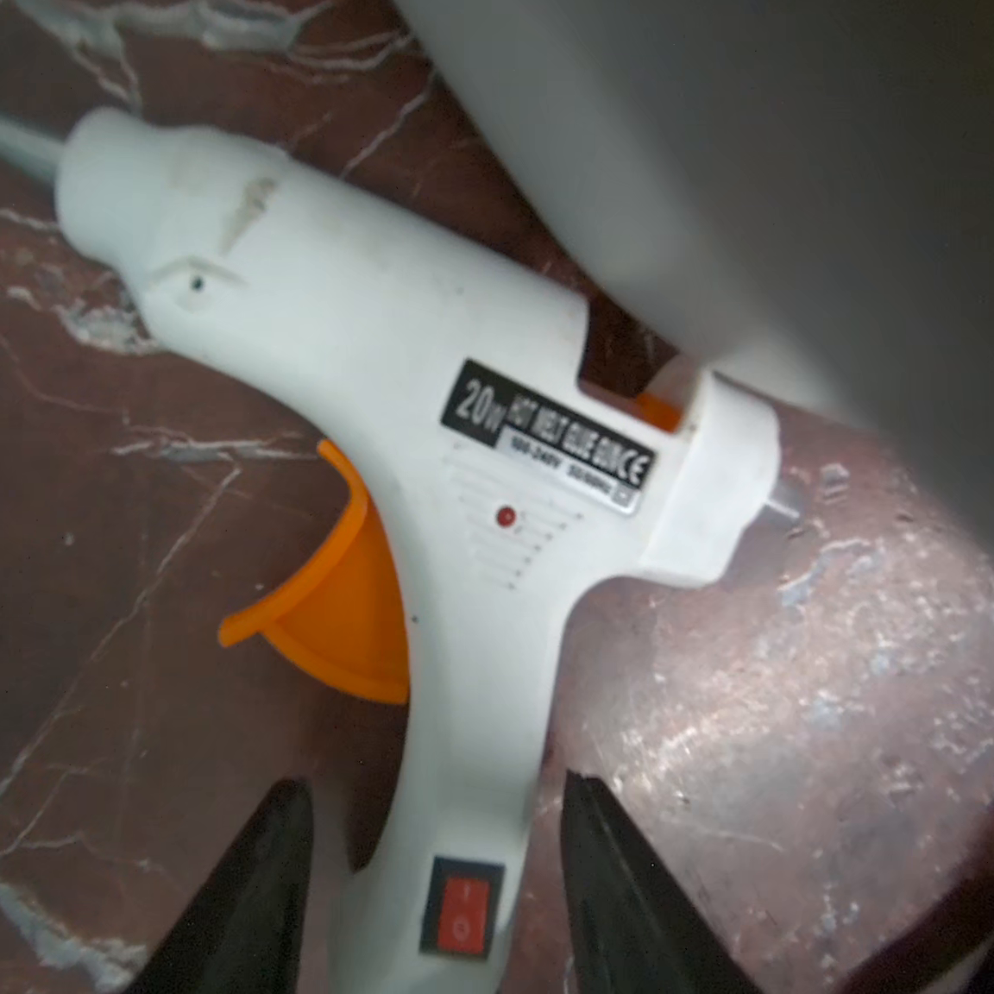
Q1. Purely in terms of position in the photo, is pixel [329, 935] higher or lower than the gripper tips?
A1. lower

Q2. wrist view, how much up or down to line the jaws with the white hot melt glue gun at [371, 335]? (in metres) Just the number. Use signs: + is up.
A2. 0.069

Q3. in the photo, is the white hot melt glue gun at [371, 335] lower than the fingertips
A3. no

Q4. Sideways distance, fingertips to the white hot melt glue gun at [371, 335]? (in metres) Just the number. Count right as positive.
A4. -0.008

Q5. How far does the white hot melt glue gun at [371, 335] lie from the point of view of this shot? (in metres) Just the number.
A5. 0.076

